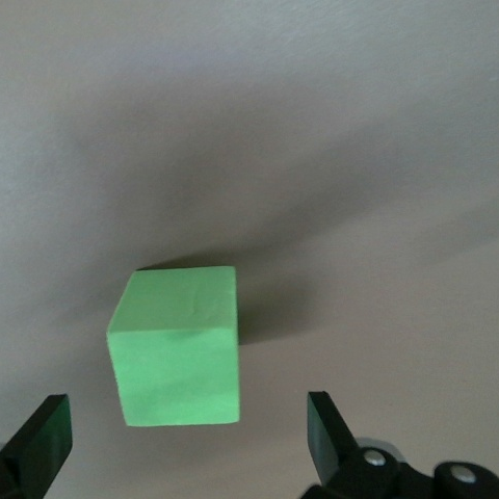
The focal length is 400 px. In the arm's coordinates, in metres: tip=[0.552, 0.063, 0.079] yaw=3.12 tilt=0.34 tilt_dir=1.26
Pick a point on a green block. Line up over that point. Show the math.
Green block: at (178, 343)
Where the gripper would land: (197, 360)
Gap right in the picture ≈ -0.008 m
Gap up in the picture ≈ 0.010 m
Picture right, in the arm's axes = (cos(yaw), sin(yaw)) = (cos(3.12), sin(3.12)) = (-1.000, 0.022)
Picture up, in the arm's axes = (-sin(yaw), cos(yaw)) = (-0.022, -1.000)
Move = gap right × picture right + gap up × picture up = -0.008 × (-1.000, 0.022) + 0.010 × (-0.022, -1.000) = (0.008, -0.010) m
New position = tip + move = (0.552, 0.063) + (0.008, -0.010) = (0.560, 0.053) m
Length of the move = √(0.008² + (-0.010)²) = 0.013 m
Already lined up (within 0.02 m)? 0.013 < 0.02, so yes
